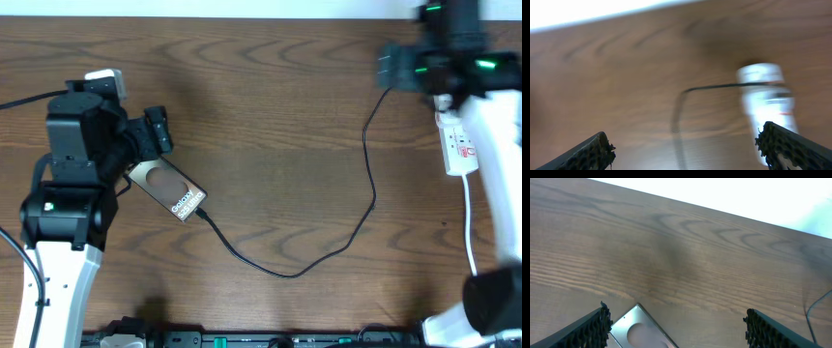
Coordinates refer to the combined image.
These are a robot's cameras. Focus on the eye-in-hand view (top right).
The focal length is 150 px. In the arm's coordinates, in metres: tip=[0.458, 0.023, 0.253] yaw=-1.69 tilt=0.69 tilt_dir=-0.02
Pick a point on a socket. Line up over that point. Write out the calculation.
Socket: pixel (766, 96)
Going straight down, the gripper lands at: (688, 129)
Offset right in the picture ≈ 0.148 m
Offset up in the picture ≈ 0.063 m
Picture right, in the arm's axes = (cos(yaw), sin(yaw)) = (cos(-1.69), sin(-1.69)) = (-0.119, -0.993)
Picture up, in the arm's axes = (-sin(yaw), cos(yaw)) = (0.993, -0.119)
Move = offset right * picture right + offset up * picture up = 0.148 * (-0.119, -0.993) + 0.063 * (0.993, -0.119) = (0.045, -0.154) m
Goal = tip + move = (0.458, 0.023) + (0.045, -0.154) = (0.503, -0.131) m
Distance to move = sqrt(0.045^2 + (-0.154)^2) = 0.160 m
Already lined up (within 0.02 m)? 0.160 >= 0.02, so no
